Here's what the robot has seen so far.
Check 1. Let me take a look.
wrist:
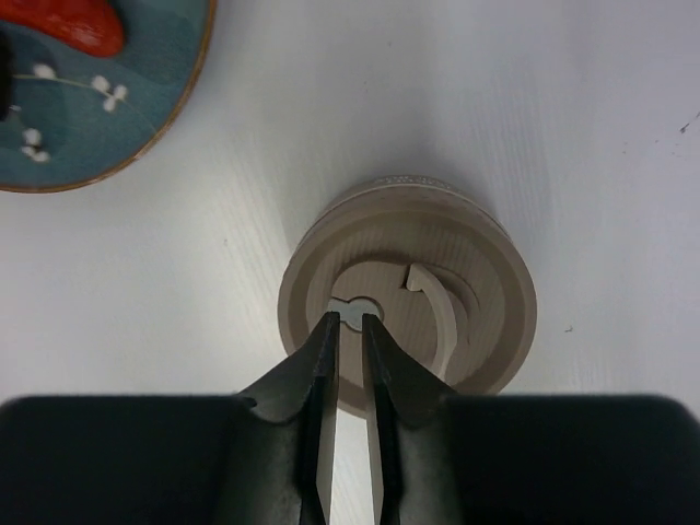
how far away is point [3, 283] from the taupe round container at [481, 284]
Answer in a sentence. It's about 29.3 cm.
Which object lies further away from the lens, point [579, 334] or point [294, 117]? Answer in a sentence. Point [579, 334] is the more distant one.
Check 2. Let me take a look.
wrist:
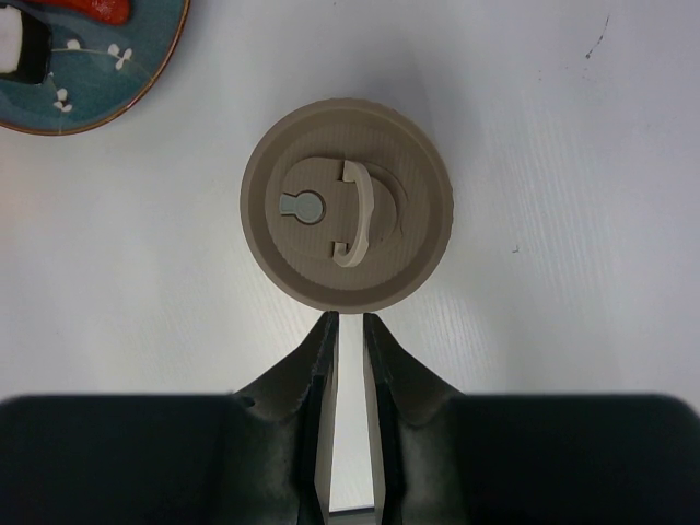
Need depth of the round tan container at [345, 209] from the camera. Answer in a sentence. I'd say 22.7 cm.
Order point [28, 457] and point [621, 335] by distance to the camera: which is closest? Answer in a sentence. Point [28, 457] is nearer the lens.
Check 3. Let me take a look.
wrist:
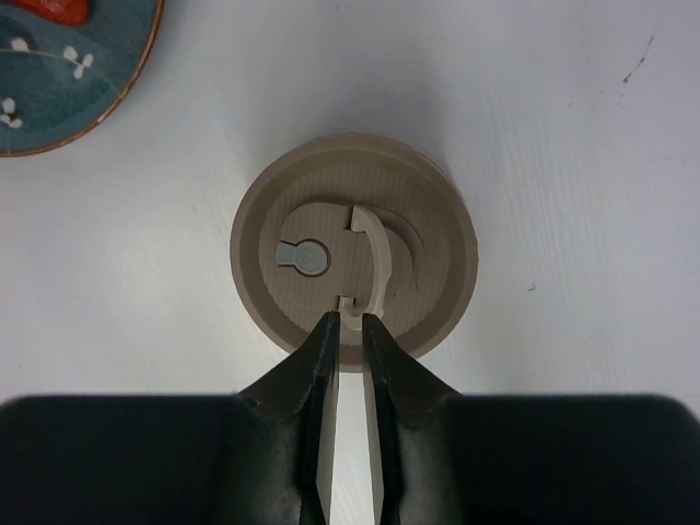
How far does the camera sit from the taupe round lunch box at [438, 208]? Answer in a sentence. That's 19.0 cm.
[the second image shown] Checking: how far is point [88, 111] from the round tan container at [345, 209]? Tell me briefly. Estimated: 18.4 cm.
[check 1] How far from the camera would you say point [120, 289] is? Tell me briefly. Approximately 26.7 cm.
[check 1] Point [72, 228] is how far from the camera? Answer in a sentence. Point [72, 228] sits about 25.4 cm away.
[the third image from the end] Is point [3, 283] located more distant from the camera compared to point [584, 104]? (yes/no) Yes
